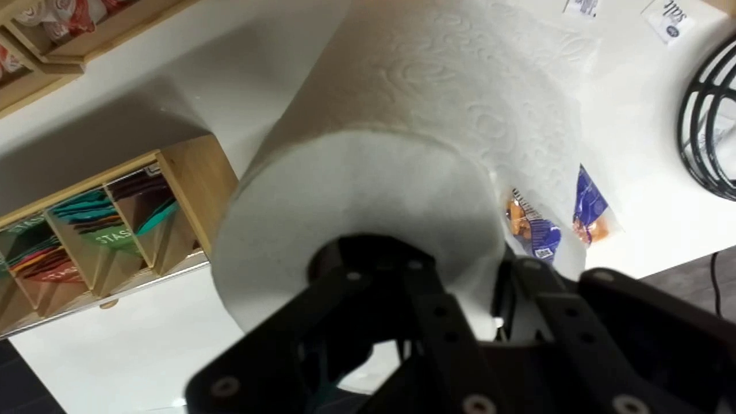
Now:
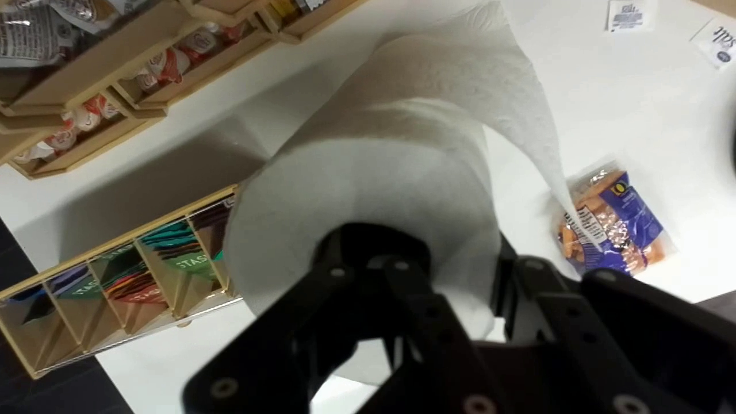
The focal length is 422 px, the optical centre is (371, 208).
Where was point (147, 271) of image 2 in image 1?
[60, 247]
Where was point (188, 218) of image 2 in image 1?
[106, 187]
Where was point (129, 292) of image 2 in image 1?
[41, 271]
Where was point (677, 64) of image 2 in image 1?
[628, 37]
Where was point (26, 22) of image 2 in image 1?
out of view
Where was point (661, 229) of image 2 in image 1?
[606, 206]
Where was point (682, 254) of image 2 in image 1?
[627, 231]
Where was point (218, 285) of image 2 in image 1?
[145, 262]
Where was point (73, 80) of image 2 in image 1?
out of view
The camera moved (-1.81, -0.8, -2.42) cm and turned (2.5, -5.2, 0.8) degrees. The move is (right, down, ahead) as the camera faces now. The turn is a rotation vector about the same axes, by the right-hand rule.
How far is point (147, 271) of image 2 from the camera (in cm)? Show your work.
In image 1: (60, 247)
Lens distortion: small
With the camera's turn undone = (60, 247) rotated by (-2.5, 5.2, -0.8) degrees = (115, 267)
Shift in x = 115 - 147 = -32 px
Pixels from centre = 115 - 371 = -256 px
Depth = (focal length × move right - pixels from centre × move ahead) / shift = (422 × (-1.81) - (-256) × (-2.42)) / (-32) = (-763.82 - 619.52) / (-32) = -1383.34 / (-32) = 43.2 cm
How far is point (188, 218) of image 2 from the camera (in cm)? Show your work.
In image 1: (106, 187)
Lens distortion: small
With the camera's turn undone = (106, 187) rotated by (-2.5, 5.2, -0.8) degrees = (157, 209)
Shift in x = 157 - 188 = -31 px
Pixels from centre = 157 - 371 = -214 px
Depth = (focal length × move right - pixels from centre × move ahead) / shift = (422 × (-1.81) - (-214) × (-2.42)) / (-31) = (-763.82 - 517.88) / (-31) = -1281.7 / (-31) = 41.3 cm
